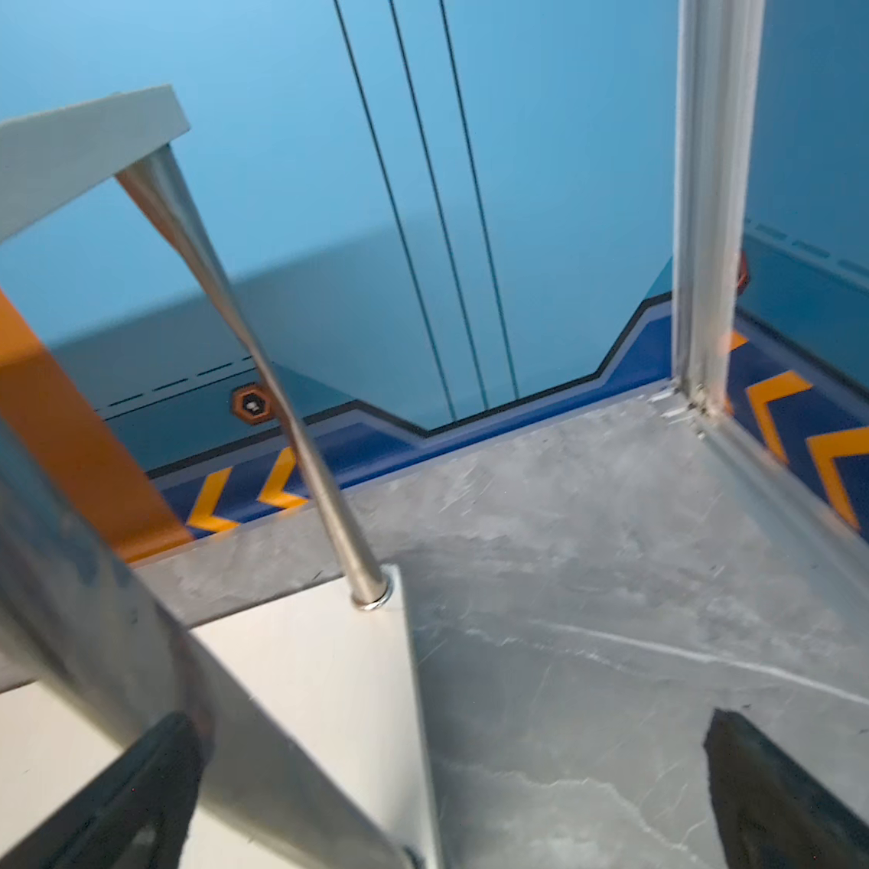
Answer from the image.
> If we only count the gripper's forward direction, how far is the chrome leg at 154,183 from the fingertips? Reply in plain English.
The chrome leg at 154,183 is 154 millimeters ahead.
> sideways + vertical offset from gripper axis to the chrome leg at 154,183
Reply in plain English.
Move the gripper 115 millimeters to the left and 85 millimeters up.
